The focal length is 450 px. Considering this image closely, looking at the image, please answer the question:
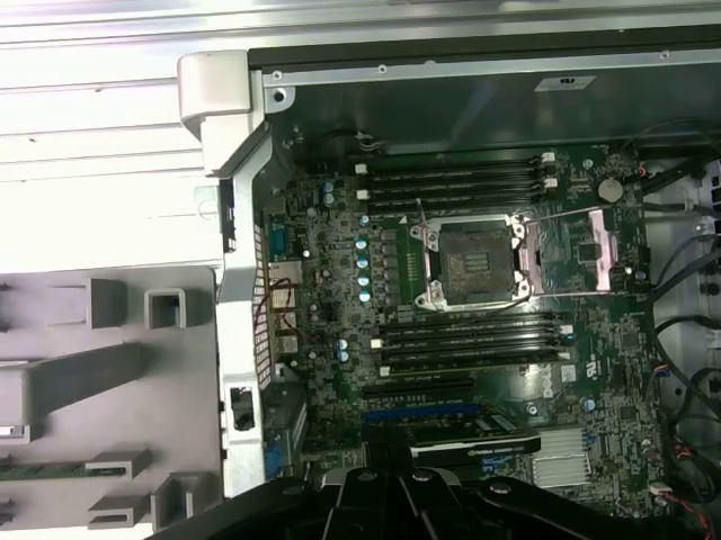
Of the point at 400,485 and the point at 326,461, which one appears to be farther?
the point at 326,461

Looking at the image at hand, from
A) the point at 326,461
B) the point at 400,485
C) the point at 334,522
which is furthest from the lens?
the point at 326,461

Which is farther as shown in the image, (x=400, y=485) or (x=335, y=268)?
(x=335, y=268)

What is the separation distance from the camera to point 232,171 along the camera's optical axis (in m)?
0.222

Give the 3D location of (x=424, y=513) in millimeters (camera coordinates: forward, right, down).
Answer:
(95, 14, 51)

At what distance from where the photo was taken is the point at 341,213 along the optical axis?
0.360 metres

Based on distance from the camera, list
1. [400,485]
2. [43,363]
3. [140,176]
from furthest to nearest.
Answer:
[140,176], [43,363], [400,485]

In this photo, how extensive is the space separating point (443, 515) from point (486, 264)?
0.932ft

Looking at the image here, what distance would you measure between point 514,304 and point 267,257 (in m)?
0.196

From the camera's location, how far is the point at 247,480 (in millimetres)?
202

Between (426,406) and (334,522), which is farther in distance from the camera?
(426,406)

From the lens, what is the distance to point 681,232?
1.240ft

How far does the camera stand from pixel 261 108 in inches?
8.32

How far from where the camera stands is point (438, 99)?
0.251 m

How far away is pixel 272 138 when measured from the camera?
0.227 metres

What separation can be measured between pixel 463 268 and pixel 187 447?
26.8 centimetres

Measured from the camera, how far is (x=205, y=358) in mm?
366

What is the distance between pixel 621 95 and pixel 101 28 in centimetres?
41.0

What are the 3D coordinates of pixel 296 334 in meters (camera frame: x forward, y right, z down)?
(0.343, -0.049, 0.046)

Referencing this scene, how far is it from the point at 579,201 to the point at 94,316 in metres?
0.391

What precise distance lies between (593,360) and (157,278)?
36.4cm

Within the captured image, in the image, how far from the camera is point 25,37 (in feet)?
1.237

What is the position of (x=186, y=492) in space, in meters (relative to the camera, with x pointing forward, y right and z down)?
(0.326, -0.129, 0.160)
